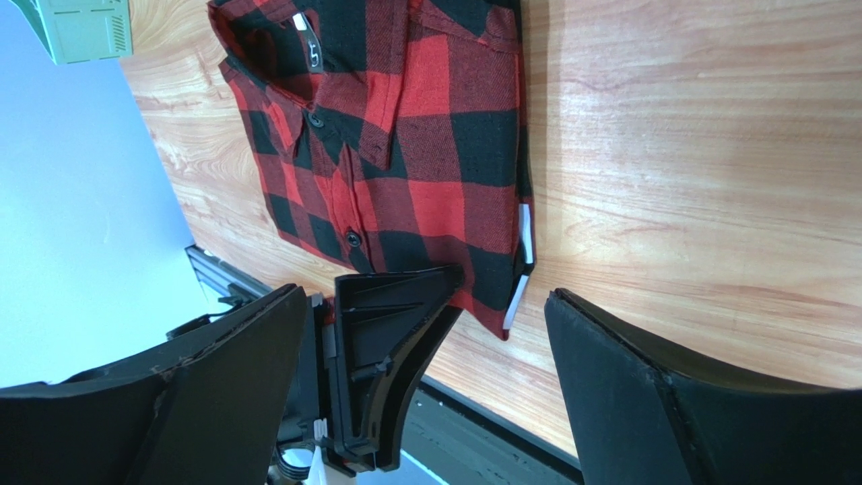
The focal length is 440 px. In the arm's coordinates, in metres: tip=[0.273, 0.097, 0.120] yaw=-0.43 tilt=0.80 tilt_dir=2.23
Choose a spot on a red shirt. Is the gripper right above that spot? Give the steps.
Red shirt: at (405, 131)
Where the gripper would land: (572, 191)
Gap right in the image: about -0.093 m
Gap up in the image: about 0.018 m
Image right, in the arm's axes = (cos(yaw), sin(yaw)) = (cos(-0.43), sin(-0.43)) = (0.909, -0.417)
Image up, in the arm's axes = (-sin(yaw), cos(yaw)) = (0.417, 0.909)
Move = gap right * image right + gap up * image up = -0.093 * (0.909, -0.417) + 0.018 * (0.417, 0.909) = (-0.077, 0.055) m
Target = tip + move = (0.273, 0.097) + (-0.077, 0.055) = (0.196, 0.152) m
Length of the move = sqrt((-0.077)^2 + 0.055^2) = 0.095 m
Lined up (within 0.02 m)? 0.095 >= 0.02, so no
